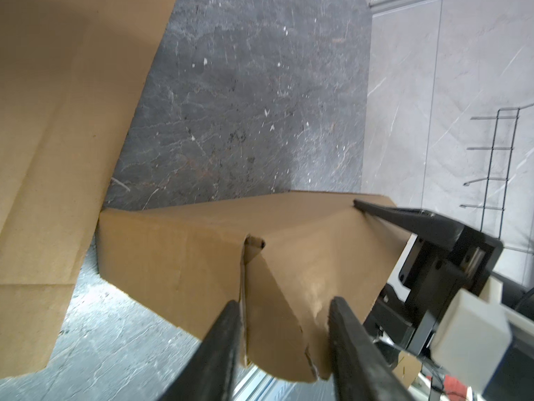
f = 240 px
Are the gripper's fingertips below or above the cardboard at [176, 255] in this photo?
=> below
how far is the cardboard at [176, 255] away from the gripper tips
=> about 70 mm
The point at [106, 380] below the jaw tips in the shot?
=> yes
